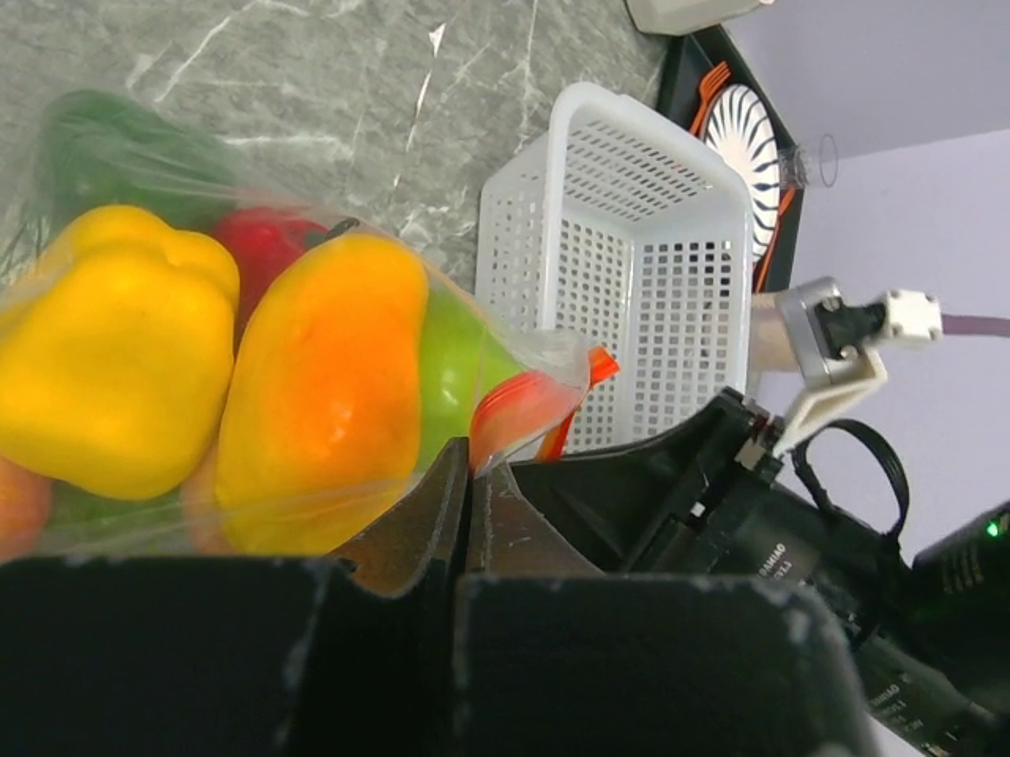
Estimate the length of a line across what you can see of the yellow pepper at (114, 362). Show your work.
True span ≈ 10.1 cm
Edge pixels: (104, 496), (126, 206)
Span in the image = √((126 - 104)² + (496 - 206)²) = 291 px
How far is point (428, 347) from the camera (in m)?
0.220
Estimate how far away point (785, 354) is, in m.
0.629
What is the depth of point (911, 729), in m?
0.214
